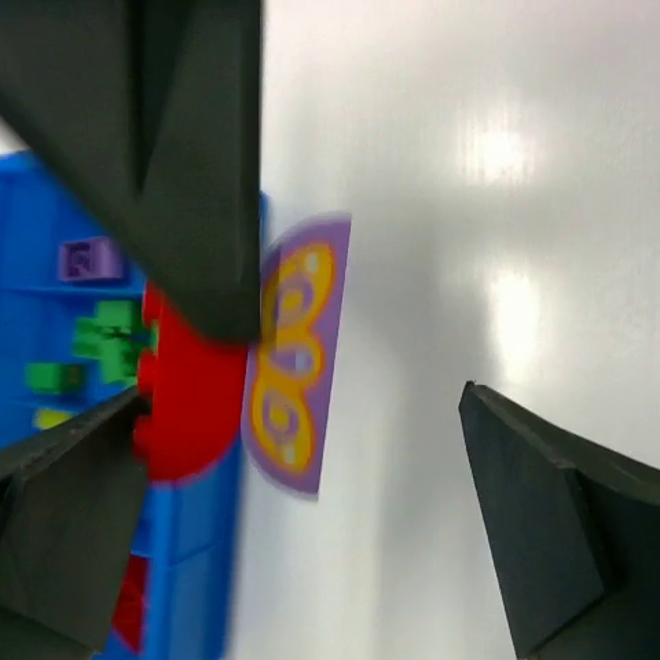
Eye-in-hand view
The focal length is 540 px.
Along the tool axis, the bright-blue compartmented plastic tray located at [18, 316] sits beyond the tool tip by 0.194 metres.
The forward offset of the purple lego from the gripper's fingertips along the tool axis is 0.230 metres.
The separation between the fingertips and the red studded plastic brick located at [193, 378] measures 0.041 metres.
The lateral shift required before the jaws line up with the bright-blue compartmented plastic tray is 0.235 metres left.
